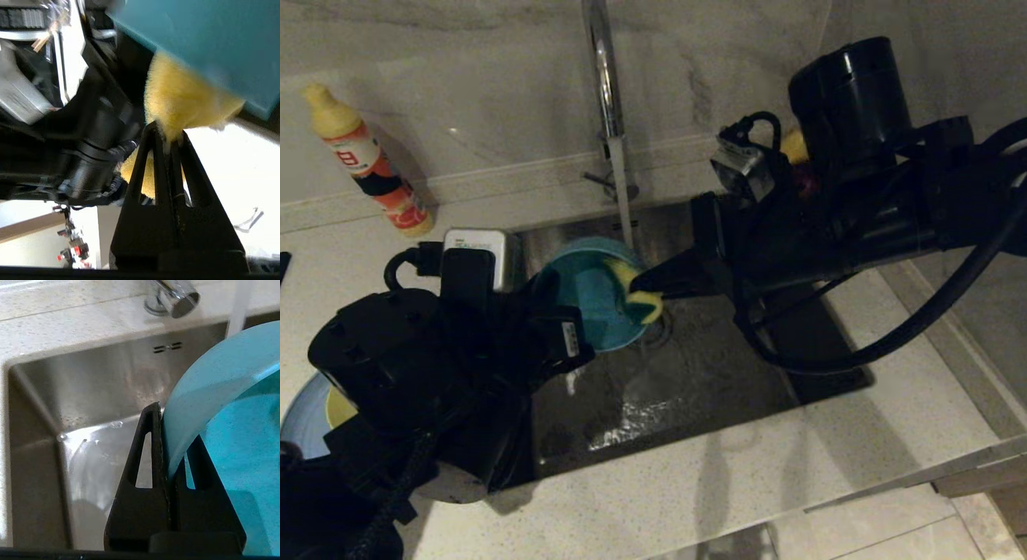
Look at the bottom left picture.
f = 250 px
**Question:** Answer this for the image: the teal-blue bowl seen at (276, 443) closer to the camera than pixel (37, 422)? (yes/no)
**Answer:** yes

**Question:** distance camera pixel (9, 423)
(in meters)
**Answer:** Maybe 0.326 meters.

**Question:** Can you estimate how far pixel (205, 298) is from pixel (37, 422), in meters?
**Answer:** It's about 0.370 meters.

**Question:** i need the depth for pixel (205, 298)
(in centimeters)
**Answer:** Somewhere near 45.8 centimeters.

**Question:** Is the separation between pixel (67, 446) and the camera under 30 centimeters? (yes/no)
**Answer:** no

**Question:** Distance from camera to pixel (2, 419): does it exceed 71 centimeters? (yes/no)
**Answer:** no

